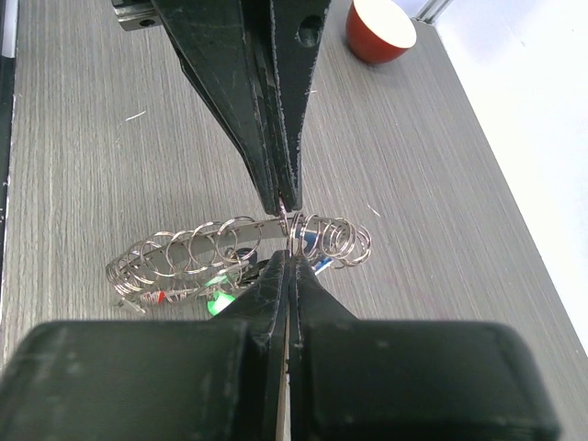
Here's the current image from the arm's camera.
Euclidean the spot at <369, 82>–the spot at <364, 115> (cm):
7.9
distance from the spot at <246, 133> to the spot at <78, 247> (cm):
23.6
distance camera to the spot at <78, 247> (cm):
28.9
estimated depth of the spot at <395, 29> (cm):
56.6
